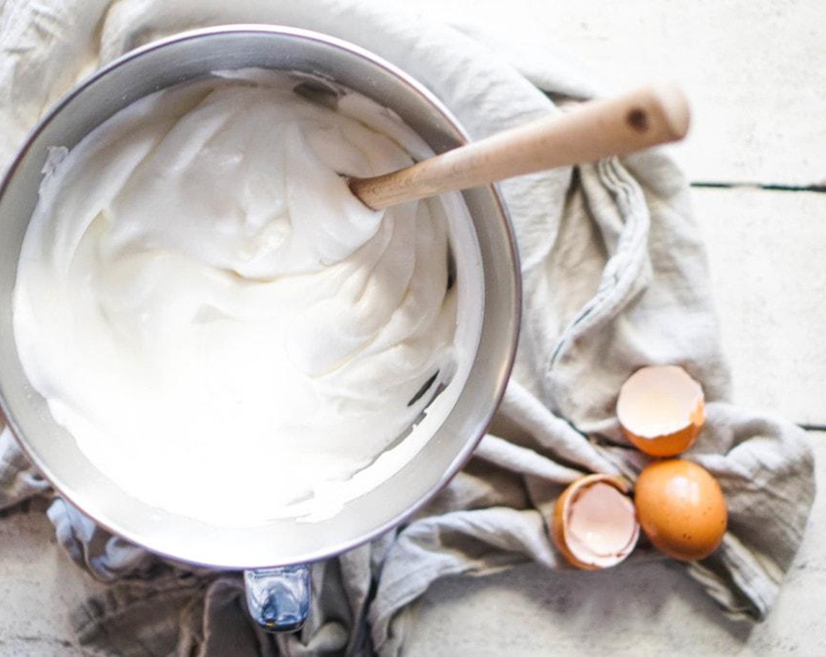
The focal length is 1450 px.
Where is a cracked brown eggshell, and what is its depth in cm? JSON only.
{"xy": [595, 522], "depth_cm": 70.0}
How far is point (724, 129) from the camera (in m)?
0.735
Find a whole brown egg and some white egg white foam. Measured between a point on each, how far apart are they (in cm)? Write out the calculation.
Whole brown egg: at (680, 508), depth ≈ 68.1 cm
White egg white foam: at (244, 299), depth ≈ 65.2 cm
Gap in the image plane ≈ 22.3 cm
Depth gap = 68.1 − 65.2 = 2.9 cm
Total distance = √(gap in the image plane² + depth gap²) = √(22.3² + 2.9²) = 22.5 cm
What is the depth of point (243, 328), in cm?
66.0
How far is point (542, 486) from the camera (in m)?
0.711
